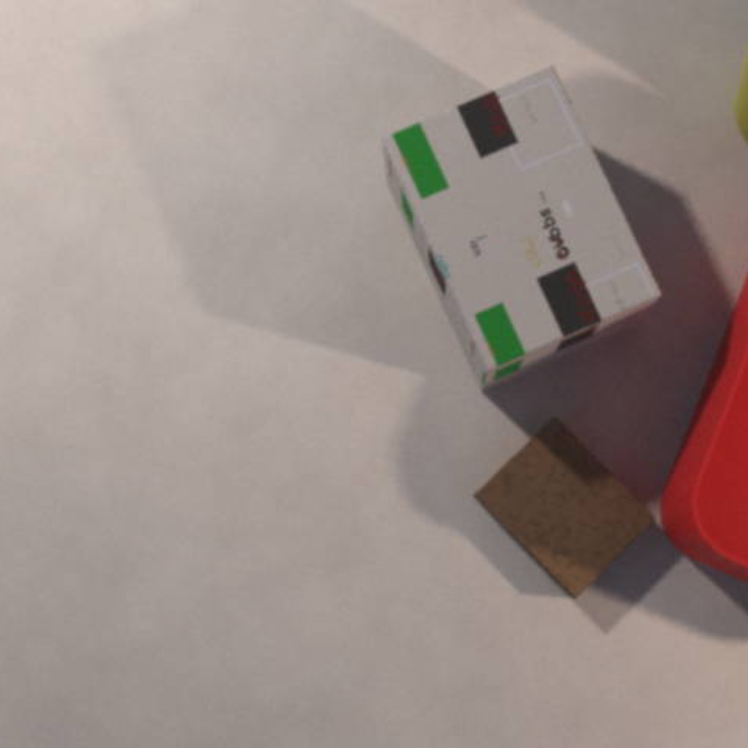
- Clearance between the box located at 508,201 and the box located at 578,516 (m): 0.032
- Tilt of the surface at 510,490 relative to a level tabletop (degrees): 0
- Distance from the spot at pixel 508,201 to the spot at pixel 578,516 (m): 0.184
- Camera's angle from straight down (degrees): 8
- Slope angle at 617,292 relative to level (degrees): 0
